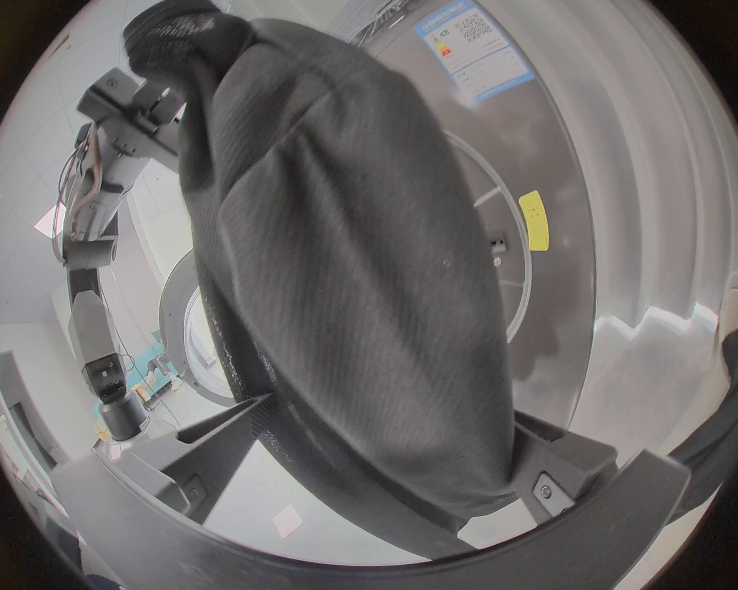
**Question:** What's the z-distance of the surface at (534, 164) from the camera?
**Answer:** Approximately 0.120 m.

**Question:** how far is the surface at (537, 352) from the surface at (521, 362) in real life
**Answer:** My estimate is 0.032 m.

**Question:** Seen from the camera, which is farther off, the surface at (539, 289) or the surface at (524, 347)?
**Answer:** It's the surface at (524, 347).

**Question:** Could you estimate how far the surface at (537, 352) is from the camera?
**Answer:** 0.204 m from the camera.

